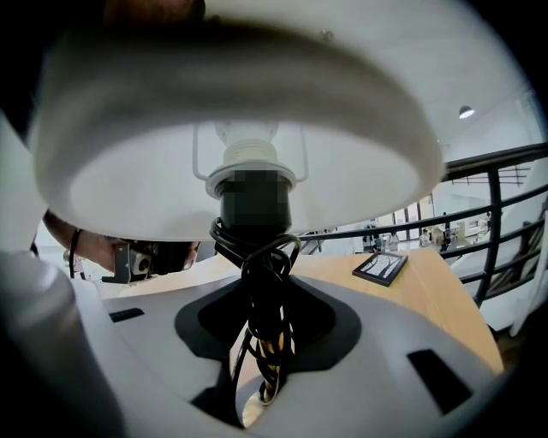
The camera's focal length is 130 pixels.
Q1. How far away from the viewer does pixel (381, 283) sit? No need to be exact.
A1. 259 mm

